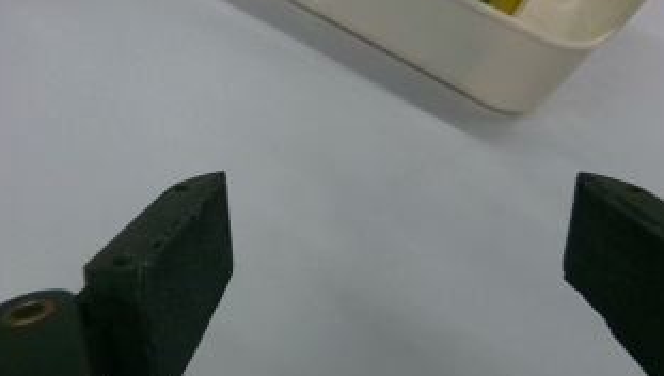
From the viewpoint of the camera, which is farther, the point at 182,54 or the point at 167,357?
the point at 182,54

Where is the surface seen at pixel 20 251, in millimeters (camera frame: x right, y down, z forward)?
(-92, 19, 144)

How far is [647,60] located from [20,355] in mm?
294

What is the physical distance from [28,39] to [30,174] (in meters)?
0.06

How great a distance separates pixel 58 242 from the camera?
147mm

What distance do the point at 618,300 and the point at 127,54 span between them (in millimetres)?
188

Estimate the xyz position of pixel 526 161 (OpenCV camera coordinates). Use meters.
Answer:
(0.082, -0.011, 0.191)

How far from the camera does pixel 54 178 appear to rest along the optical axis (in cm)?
15.7

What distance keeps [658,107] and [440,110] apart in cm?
12.1

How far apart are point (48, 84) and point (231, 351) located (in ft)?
0.40

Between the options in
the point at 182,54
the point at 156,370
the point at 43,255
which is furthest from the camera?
the point at 182,54

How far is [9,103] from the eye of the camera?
170 millimetres

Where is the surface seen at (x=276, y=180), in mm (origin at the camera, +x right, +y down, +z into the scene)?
(-20, -3, 169)

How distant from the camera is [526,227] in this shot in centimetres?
17.3

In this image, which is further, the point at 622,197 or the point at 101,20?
the point at 101,20

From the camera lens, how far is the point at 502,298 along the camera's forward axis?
0.515 feet

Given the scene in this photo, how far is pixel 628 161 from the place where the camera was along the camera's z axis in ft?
0.66

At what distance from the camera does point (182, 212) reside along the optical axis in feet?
0.26

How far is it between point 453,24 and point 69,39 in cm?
15.2

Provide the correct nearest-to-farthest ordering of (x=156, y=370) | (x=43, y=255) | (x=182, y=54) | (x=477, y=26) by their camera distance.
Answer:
(x=156, y=370) → (x=43, y=255) → (x=477, y=26) → (x=182, y=54)

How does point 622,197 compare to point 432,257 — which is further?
point 432,257

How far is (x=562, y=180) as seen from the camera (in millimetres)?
188

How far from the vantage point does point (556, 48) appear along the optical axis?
156 millimetres
